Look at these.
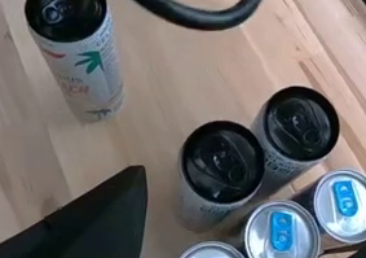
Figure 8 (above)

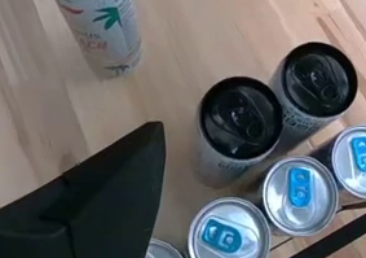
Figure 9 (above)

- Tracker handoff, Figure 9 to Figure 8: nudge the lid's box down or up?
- down
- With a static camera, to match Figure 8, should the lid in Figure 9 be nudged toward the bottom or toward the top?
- toward the bottom
